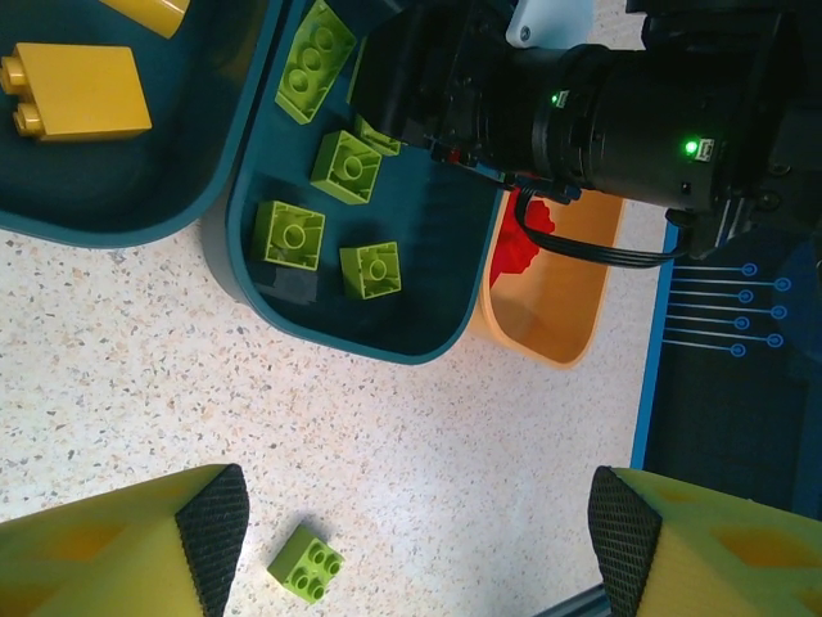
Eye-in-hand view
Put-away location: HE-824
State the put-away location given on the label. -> The put-away location is HE-824.
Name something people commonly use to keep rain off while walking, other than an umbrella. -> A raincoat
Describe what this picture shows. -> A gripper's two fingers frame a speckled surface with toy bricks, some loose and some sorted into open bins, while a black robotic device with green lights reaches over the bins.
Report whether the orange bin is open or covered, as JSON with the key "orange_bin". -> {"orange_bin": "open"}
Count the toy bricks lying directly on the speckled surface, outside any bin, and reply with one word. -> One
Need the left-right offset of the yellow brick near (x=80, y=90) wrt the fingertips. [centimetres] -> left: 13
